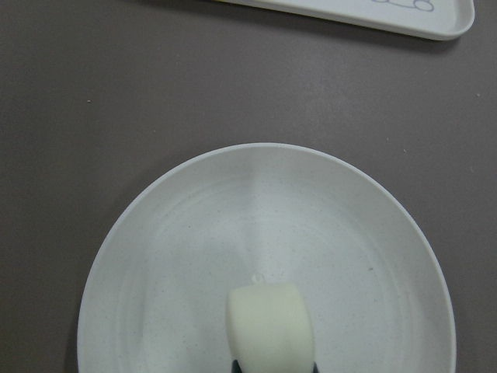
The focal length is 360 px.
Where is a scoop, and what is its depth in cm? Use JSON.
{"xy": [268, 318], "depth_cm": 12.7}
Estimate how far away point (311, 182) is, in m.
0.228
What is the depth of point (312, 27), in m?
0.289
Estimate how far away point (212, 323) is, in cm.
20.6
